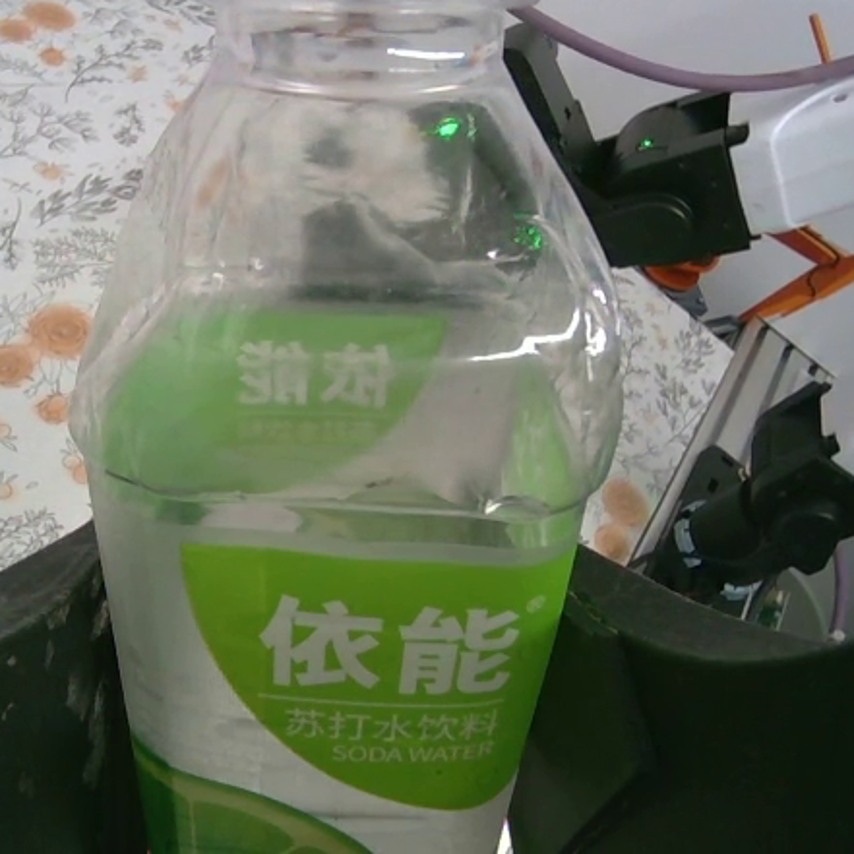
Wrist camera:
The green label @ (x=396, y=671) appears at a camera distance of 0.083 m.
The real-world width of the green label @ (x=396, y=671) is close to 0.036 m.
